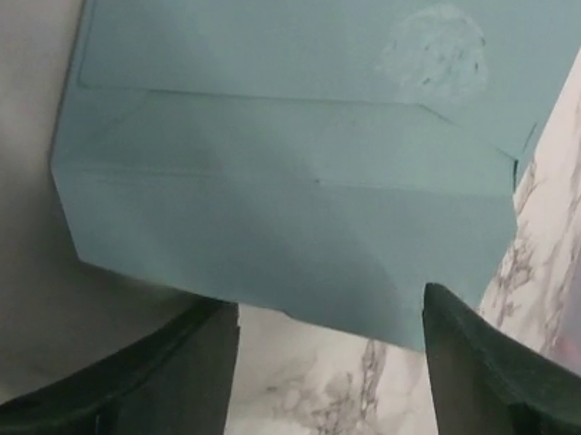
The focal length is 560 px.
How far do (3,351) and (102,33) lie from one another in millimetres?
65

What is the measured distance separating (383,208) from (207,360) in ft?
0.254

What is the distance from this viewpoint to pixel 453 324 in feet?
0.345

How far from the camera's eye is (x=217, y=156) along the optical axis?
12.5 cm

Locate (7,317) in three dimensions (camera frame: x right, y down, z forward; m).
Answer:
(-0.054, 0.019, 0.114)

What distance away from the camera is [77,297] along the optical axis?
122mm

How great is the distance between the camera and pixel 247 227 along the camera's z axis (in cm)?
13.6

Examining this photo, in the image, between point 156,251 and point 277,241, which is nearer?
point 156,251

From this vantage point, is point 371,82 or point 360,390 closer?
point 371,82

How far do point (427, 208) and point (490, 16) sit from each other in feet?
0.218

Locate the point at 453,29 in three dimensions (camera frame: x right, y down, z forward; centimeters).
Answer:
(4.9, -5.7, 16.5)

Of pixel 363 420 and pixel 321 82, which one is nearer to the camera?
pixel 321 82

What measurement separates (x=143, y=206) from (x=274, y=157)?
34 millimetres

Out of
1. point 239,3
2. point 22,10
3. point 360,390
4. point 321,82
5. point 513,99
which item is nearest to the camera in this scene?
point 22,10

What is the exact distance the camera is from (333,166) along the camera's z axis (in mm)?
151

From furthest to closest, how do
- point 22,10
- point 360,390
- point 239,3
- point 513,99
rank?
point 360,390
point 513,99
point 239,3
point 22,10

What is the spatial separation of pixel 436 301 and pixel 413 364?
0.169 m

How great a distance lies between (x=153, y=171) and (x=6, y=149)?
0.027m

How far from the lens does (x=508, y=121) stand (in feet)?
0.722

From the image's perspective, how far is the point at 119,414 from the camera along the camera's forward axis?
0.250ft

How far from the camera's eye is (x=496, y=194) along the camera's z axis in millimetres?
237

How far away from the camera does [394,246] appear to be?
0.585ft

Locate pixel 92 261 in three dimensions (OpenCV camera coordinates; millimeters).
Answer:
(-37, 8, 110)
